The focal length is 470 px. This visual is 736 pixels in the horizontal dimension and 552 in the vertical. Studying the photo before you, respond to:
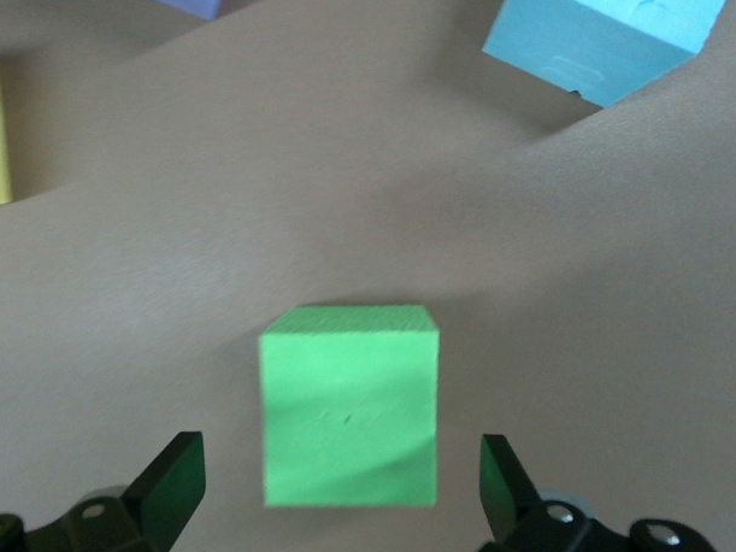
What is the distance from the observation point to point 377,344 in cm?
15.7

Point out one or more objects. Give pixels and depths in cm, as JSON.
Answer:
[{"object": "green block", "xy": [349, 405], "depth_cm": 15.9}]

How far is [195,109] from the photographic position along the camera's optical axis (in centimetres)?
21.1

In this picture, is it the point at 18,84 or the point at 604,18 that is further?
the point at 18,84

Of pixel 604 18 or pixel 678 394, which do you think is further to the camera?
pixel 678 394

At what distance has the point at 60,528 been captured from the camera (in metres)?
0.101

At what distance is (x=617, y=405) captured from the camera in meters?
0.217

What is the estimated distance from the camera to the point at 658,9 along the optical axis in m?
0.147

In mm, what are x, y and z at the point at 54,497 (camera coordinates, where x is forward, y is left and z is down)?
(228, 155, 109)

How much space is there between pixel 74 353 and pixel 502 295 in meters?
0.205

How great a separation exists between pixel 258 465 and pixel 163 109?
0.565 feet

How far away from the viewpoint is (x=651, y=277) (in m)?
0.212

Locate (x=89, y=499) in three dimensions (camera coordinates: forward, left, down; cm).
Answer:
(10.6, 6.4, 5.2)

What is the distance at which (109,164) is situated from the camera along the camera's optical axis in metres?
0.214

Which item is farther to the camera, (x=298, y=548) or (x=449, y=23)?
(x=298, y=548)

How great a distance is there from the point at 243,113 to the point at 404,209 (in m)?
0.084

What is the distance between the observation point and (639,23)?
0.148 m

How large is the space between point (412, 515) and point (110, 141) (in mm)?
226
